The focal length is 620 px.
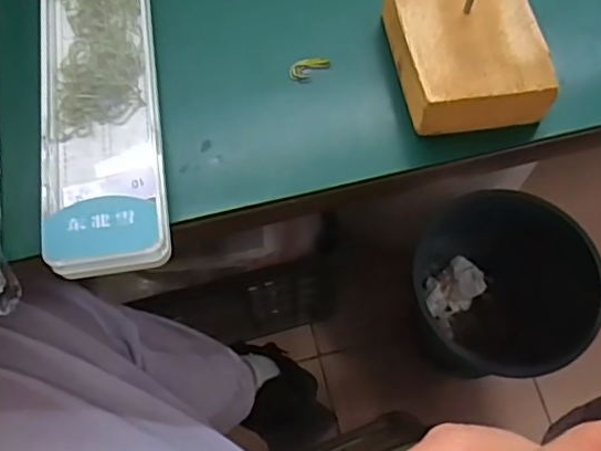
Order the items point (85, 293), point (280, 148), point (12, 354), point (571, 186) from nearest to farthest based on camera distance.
point (280, 148) < point (12, 354) < point (85, 293) < point (571, 186)

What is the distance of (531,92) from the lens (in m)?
0.302

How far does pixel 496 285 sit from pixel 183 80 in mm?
718

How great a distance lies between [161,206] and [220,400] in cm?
35.7

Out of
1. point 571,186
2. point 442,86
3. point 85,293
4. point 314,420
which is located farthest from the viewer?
point 571,186

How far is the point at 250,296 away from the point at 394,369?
0.308 metres

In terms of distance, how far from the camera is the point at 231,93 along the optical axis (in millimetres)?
344

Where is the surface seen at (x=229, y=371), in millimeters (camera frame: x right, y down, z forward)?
(-75, 154, 654)

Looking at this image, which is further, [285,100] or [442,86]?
[285,100]

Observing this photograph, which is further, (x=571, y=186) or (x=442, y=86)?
(x=571, y=186)

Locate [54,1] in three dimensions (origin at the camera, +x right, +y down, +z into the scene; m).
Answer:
(-0.141, -0.128, 0.357)

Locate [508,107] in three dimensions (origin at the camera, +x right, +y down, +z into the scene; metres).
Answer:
(0.102, -0.058, 0.305)

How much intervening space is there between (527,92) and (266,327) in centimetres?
69.8

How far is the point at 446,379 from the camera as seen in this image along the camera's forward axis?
0.947 metres

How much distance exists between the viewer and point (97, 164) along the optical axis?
1.047 feet

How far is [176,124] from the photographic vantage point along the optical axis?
333 mm

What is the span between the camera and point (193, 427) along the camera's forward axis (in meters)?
0.406

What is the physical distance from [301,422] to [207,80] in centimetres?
52.6

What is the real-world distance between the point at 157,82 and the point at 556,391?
0.824 metres

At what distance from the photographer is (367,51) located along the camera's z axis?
352mm

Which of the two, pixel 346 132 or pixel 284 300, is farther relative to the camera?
pixel 284 300

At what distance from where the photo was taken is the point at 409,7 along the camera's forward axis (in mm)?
317

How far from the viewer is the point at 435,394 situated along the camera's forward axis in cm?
95.1
